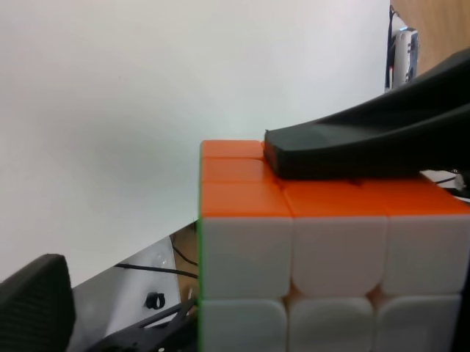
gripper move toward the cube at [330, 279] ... Right by 1.4cm, up by 2.0cm, back by 2.6cm.
